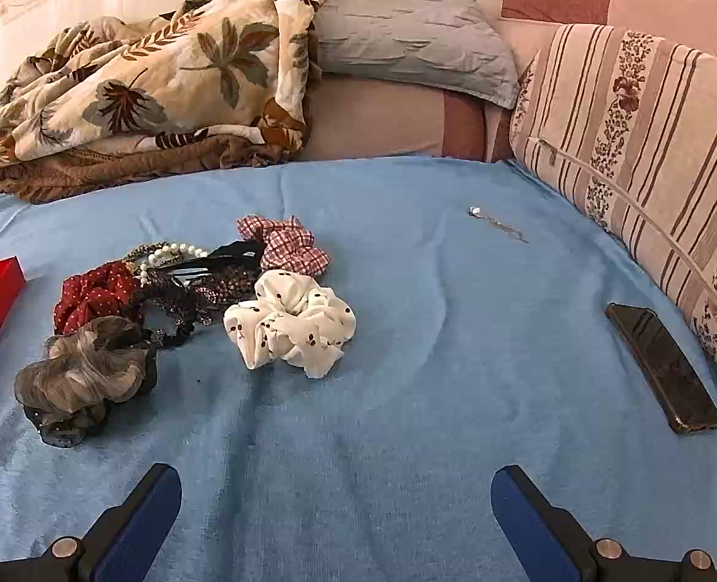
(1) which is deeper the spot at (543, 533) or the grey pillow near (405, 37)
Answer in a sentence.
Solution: In this photo, of the spot at (543, 533) and the grey pillow near (405, 37), the more distant one is the grey pillow near (405, 37).
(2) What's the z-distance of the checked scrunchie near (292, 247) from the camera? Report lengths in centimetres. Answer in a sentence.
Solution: Seen from the camera, the checked scrunchie near (292, 247) lies at a depth of 30.7 cm.
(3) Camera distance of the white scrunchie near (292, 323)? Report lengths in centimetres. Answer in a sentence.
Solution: The distance between the lens and the white scrunchie near (292, 323) is 21.3 cm.
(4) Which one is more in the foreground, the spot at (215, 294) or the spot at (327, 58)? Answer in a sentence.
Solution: Between the spot at (215, 294) and the spot at (327, 58), the one closer to the camera is the spot at (215, 294).
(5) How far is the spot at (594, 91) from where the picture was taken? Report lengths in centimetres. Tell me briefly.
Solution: The depth of the spot at (594, 91) is 43.5 cm.
